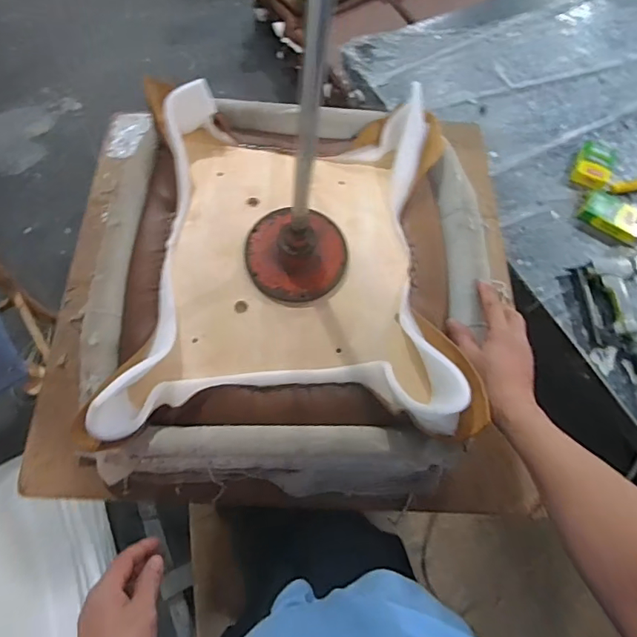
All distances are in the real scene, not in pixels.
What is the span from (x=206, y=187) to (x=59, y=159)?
170.8cm

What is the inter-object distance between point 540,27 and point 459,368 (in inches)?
50.82

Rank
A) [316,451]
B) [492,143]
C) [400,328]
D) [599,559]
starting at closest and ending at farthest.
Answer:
[599,559]
[316,451]
[400,328]
[492,143]

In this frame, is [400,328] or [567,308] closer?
[400,328]

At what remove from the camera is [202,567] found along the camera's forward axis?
1.293 meters

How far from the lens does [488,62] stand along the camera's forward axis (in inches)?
51.96

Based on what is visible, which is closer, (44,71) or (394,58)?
(394,58)

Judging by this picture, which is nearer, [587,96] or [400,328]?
[400,328]

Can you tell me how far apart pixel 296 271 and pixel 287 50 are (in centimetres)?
189.6

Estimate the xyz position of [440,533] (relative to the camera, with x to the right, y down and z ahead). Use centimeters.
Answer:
(31.1, 54.9, 138.6)

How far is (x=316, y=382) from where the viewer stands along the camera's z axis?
644mm

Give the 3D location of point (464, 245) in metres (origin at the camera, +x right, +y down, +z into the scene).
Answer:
(0.207, -0.108, 0.712)

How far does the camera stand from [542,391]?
1.282m

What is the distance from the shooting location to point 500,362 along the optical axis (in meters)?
0.597

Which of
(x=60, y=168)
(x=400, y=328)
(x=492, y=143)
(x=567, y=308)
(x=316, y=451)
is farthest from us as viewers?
(x=60, y=168)

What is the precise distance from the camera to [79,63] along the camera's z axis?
83.35 inches

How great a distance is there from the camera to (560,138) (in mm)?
1266

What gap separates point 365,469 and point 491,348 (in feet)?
0.692

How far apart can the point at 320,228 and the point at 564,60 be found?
45.03 inches

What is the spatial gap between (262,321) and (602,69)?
4.319 feet

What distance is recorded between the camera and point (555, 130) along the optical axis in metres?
1.269

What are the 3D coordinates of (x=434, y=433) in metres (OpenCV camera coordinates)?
(0.127, 0.124, 0.581)

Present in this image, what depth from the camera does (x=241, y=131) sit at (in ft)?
2.471
